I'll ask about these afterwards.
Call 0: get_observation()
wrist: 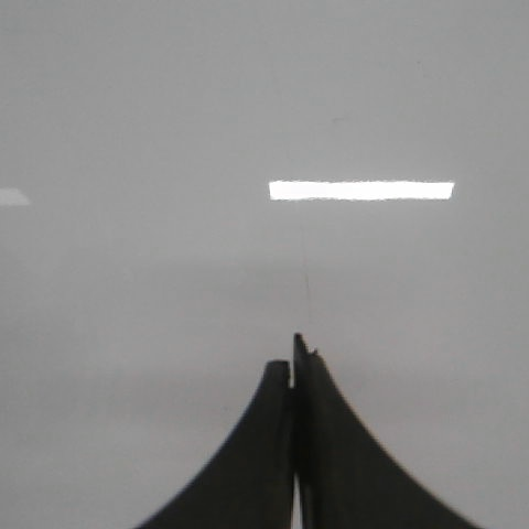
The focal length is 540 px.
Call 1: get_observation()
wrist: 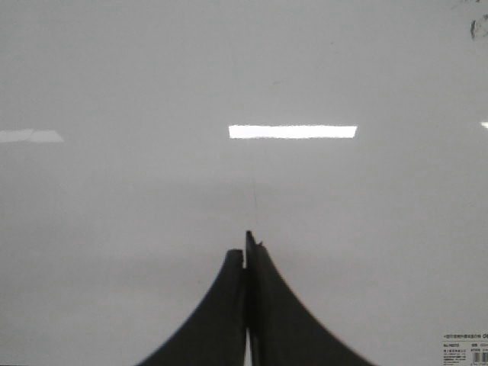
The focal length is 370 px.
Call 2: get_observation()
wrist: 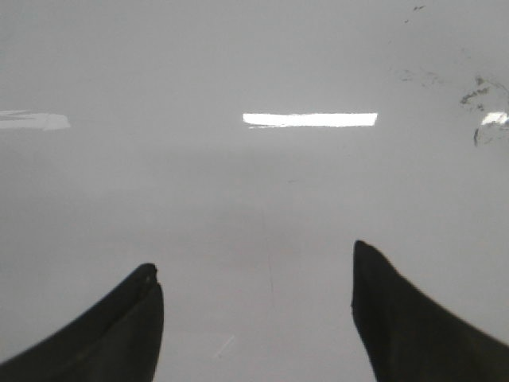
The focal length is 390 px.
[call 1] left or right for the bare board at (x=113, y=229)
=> left
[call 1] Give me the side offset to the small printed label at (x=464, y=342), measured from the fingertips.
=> 0.184 m right
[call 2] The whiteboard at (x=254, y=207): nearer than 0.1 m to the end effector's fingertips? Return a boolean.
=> false
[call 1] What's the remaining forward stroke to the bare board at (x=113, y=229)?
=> 0.191 m
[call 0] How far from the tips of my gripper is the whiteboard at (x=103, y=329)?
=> 0.239 m
